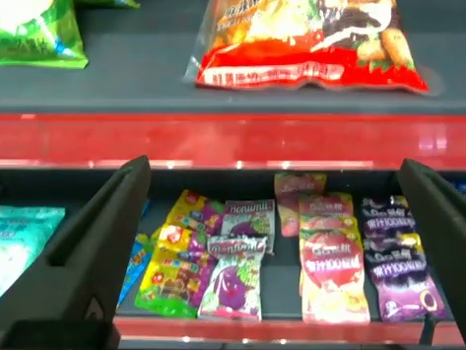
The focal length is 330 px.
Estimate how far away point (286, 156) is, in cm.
23.5
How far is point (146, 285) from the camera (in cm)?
54.8
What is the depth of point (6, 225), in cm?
63.4
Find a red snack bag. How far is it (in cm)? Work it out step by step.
Position in the image: (312, 44)
Edge pixels: (201, 42), (408, 46)
Apparent size = sqrt((408 - 201)**2 + (46 - 42)**2) = 207 px
Actual size ~ 15.9 cm
Depth = focal length * actual size / apparent size = 330 * 15.9 / 207 = 25.3 cm
